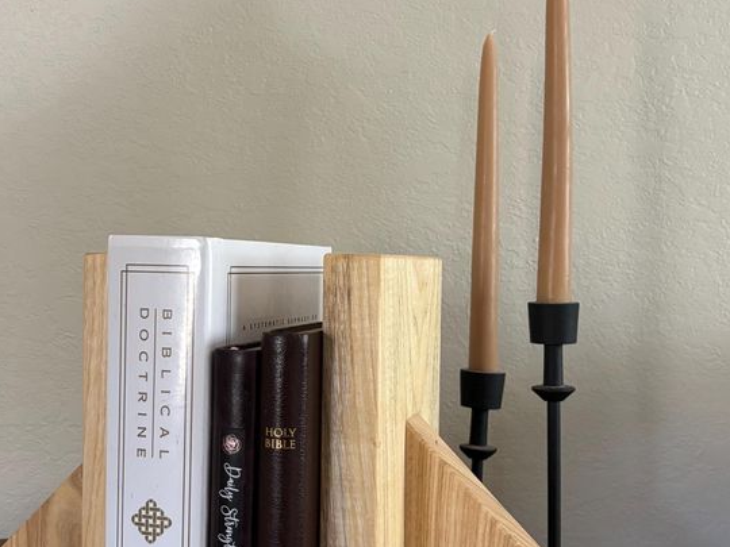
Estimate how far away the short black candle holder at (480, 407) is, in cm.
71.7
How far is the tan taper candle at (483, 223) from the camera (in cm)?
71.3
